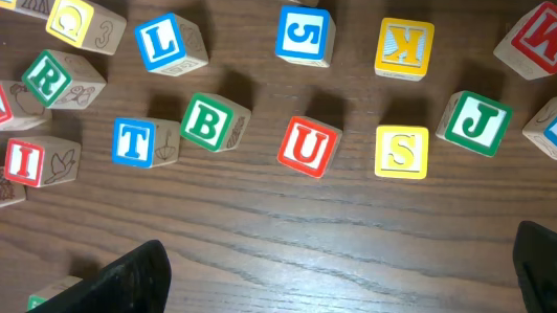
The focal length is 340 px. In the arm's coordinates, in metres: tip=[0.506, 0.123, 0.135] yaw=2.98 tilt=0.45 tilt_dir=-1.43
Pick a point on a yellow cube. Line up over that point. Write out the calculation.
Yellow cube: at (402, 140)
Where the gripper would land: (361, 189)
Gap right in the picture ≈ 0.025 m
Gap up in the picture ≈ 0.033 m
Picture right, in the arm's axes = (cos(yaw), sin(yaw)) = (cos(2.98), sin(2.98)) = (-0.987, 0.161)
Picture up, in the arm's axes = (-sin(yaw), cos(yaw)) = (-0.161, -0.987)
Move = gap right · picture right + gap up · picture up = 0.025 · (-0.987, 0.161) + 0.033 · (-0.161, -0.987) = (-0.030, -0.029) m
Target = tip + move = (0.506, 0.123) + (-0.030, -0.029) = (0.476, 0.094) m
Length of the move = √((-0.030)² + (-0.029)²) = 0.042 m
Lined up to begin with (within 0.02 m)? 0.042 ≥ 0.02, so no
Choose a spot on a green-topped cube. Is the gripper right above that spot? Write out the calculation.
Green-topped cube: at (216, 118)
Where the gripper would land: (361, 189)
Gap right in the picture ≈ -0.090 m
Gap up in the picture ≈ 0.046 m
Picture right, in the arm's axes = (cos(yaw), sin(yaw)) = (cos(2.98), sin(2.98)) = (-0.987, 0.161)
Picture up, in the arm's axes = (-sin(yaw), cos(yaw)) = (-0.161, -0.987)
Move = gap right · picture right + gap up · picture up = -0.090 · (-0.987, 0.161) + 0.046 · (-0.161, -0.987) = (0.081, -0.060) m
Target = tip + move = (0.506, 0.123) + (0.081, -0.060) = (0.587, 0.063) m
Length of the move = √(0.081² + (-0.060)²) = 0.101 m
Lined up (within 0.02 m)? 0.101 ≥ 0.02, so no
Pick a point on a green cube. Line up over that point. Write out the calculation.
Green cube: at (476, 117)
Where the gripper would land: (361, 189)
Gap right in the picture ≈ 0.066 m
Gap up in the picture ≈ 0.046 m
Picture right, in the arm's axes = (cos(yaw), sin(yaw)) = (cos(2.98), sin(2.98)) = (-0.987, 0.161)
Picture up, in the arm's axes = (-sin(yaw), cos(yaw)) = (-0.161, -0.987)
Move = gap right · picture right + gap up · picture up = 0.066 · (-0.987, 0.161) + 0.046 · (-0.161, -0.987) = (-0.073, -0.035) m
Target = tip + move = (0.506, 0.123) + (-0.073, -0.035) = (0.433, 0.088) m
Length of the move = √((-0.073)² + (-0.035)²) = 0.081 m
Lined up to begin with (within 0.02 m)? 0.081 ≥ 0.02, so no
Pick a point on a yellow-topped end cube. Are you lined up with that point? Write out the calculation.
Yellow-topped end cube: at (72, 14)
Where the gripper would land: (361, 189)
Gap right in the picture ≈ -0.190 m
Gap up in the picture ≈ 0.117 m
Picture right, in the arm's axes = (cos(yaw), sin(yaw)) = (cos(2.98), sin(2.98)) = (-0.987, 0.161)
Picture up, in the arm's axes = (-sin(yaw), cos(yaw)) = (-0.161, -0.987)
Move = gap right · picture right + gap up · picture up = -0.190 · (-0.987, 0.161) + 0.117 · (-0.161, -0.987) = (0.169, -0.146) m
Target = tip + move = (0.506, 0.123) + (0.169, -0.146) = (0.675, -0.023) m
Length of the move = √(0.169² + (-0.146)²) = 0.223 m
Lined up (within 0.02 m)? 0.223 ≥ 0.02, so no
